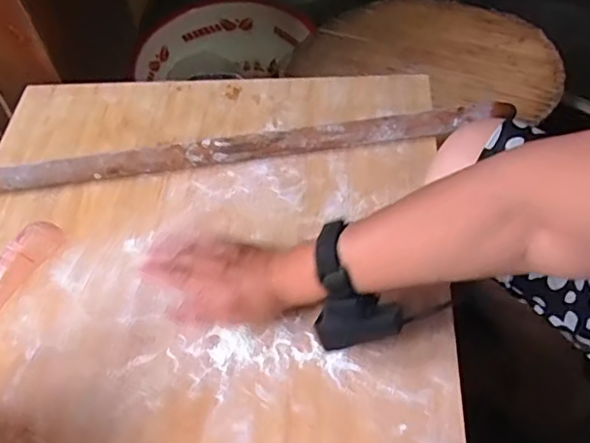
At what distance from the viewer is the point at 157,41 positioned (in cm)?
116.1

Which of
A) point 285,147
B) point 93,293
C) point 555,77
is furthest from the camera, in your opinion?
point 555,77

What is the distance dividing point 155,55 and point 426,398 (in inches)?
36.06

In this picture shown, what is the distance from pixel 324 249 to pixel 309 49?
2.215 ft

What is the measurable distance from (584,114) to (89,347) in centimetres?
74.7

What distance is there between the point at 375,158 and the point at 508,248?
10.36 inches

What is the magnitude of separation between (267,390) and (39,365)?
20.1cm

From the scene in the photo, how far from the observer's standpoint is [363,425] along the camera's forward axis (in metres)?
0.454

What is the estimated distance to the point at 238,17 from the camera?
1.176m

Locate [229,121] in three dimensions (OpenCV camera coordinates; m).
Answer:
(-0.075, -0.114, 0.668)

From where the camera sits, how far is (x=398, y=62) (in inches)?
37.68

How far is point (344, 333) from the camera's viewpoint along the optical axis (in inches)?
18.01

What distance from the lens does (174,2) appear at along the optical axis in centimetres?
125.2

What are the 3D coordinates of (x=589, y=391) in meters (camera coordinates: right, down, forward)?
(0.368, 0.212, 0.714)

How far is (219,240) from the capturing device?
0.544m

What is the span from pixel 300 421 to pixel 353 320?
0.092 m

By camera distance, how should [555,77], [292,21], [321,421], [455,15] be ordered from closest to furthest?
[321,421], [555,77], [455,15], [292,21]

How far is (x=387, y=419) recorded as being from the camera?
0.454m

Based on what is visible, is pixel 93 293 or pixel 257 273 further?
pixel 93 293

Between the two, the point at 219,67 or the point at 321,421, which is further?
the point at 219,67

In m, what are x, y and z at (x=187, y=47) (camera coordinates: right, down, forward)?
(-0.214, -0.348, 1.172)

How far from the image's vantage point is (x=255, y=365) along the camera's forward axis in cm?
49.1

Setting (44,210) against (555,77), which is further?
(555,77)
